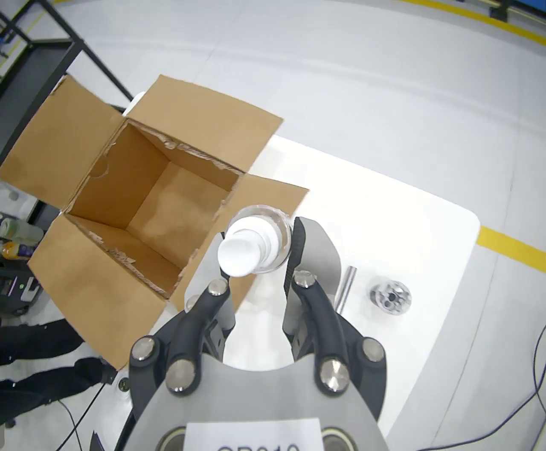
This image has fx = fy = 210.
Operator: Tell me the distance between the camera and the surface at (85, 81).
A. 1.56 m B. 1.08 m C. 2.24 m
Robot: A. 1.56 m
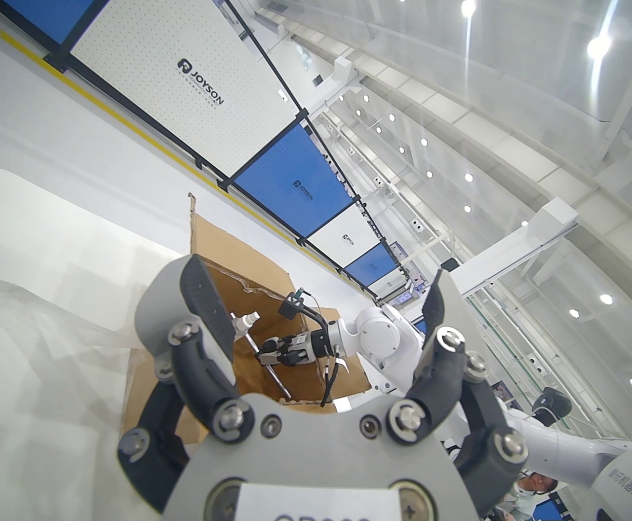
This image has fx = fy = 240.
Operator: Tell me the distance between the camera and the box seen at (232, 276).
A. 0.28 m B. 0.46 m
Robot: B. 0.46 m
